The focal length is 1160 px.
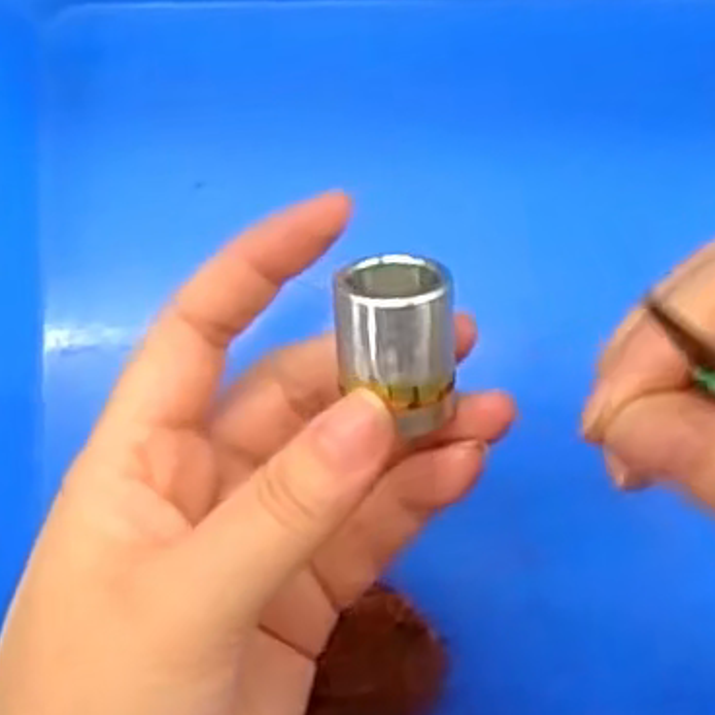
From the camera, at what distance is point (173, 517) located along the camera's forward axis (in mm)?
230

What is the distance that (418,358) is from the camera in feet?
0.73

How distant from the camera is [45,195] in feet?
1.07

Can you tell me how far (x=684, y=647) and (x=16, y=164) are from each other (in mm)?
229

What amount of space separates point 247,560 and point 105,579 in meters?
0.03

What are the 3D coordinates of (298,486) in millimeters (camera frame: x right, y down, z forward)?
(-11, 24, 220)

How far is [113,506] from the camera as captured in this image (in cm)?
22.8

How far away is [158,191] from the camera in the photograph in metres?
0.34

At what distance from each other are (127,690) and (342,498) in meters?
0.05

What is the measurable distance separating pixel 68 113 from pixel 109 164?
0.060ft

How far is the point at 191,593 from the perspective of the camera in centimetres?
21.1

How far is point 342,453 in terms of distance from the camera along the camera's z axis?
0.727 feet

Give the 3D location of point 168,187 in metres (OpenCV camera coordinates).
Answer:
(-0.056, -0.051, 0.338)

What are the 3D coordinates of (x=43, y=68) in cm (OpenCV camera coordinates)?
(-8.9, -8.2, 32.0)

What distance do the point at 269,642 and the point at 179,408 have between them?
5.3cm

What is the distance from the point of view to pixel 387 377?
223 millimetres

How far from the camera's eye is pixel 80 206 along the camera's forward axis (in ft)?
1.09
